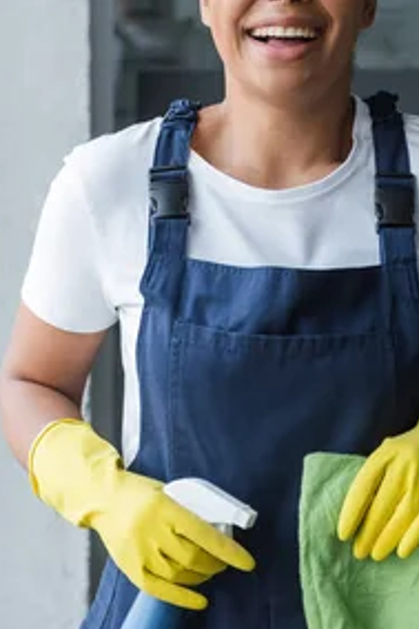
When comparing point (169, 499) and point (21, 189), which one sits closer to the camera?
point (169, 499)

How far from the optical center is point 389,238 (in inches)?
62.2

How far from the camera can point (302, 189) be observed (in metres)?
1.60

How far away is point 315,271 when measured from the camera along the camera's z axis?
1.56 meters

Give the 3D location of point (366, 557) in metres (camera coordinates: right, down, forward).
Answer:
(0.14, 0.22, 1.55)

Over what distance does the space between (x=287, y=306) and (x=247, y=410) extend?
0.10m

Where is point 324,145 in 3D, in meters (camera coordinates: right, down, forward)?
(0.11, -0.16, 1.64)

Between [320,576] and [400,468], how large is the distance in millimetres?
120

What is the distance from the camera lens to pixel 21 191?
219 cm

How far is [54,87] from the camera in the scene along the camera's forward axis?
2170 mm

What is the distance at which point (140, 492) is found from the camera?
1.52 meters

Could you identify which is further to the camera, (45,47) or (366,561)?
(45,47)

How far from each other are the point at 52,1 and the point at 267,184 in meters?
0.65

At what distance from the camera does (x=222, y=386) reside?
5.08ft

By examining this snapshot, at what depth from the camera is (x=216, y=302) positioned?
1.57 meters

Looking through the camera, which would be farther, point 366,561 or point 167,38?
point 167,38

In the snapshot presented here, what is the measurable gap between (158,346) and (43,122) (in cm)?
67

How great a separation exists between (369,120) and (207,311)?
27 cm

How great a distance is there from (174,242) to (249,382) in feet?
0.51

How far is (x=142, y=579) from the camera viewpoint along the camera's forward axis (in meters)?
1.51

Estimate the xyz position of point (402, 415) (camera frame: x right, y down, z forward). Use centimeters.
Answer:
(18, 9, 159)
